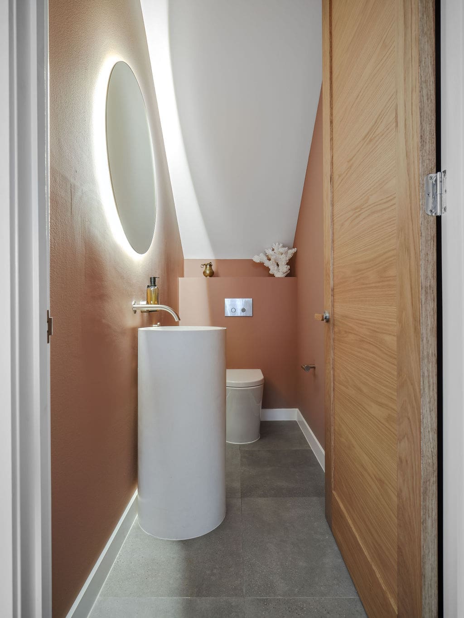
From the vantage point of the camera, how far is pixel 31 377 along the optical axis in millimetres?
642

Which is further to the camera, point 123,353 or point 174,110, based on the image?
point 174,110

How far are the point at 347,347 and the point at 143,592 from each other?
1015 mm

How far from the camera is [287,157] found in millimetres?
2299

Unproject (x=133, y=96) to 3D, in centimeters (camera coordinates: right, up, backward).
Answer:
(-45, 98, -152)

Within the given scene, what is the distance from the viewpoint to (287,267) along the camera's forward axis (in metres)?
2.72

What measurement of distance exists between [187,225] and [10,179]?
2.10 m

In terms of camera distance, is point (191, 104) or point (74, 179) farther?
point (191, 104)

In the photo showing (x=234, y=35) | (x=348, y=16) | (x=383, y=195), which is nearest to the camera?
(x=383, y=195)

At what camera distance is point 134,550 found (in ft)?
3.99

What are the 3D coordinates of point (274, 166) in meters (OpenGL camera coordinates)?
(0.30, 1.01, -2.35)

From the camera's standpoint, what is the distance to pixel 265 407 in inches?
105

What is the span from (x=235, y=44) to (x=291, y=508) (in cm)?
238

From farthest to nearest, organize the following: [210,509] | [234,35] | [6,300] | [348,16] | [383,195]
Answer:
[234,35]
[210,509]
[348,16]
[383,195]
[6,300]

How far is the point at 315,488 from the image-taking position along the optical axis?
162 centimetres

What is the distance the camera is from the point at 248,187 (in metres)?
2.46

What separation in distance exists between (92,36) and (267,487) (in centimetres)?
197

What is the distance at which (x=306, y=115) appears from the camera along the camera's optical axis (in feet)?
6.88

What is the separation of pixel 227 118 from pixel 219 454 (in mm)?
1969

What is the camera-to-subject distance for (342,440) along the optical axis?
3.93ft

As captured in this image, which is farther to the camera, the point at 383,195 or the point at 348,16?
the point at 348,16

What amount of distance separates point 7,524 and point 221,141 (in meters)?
2.24

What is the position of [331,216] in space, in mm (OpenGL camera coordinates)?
(399, 369, -1325)
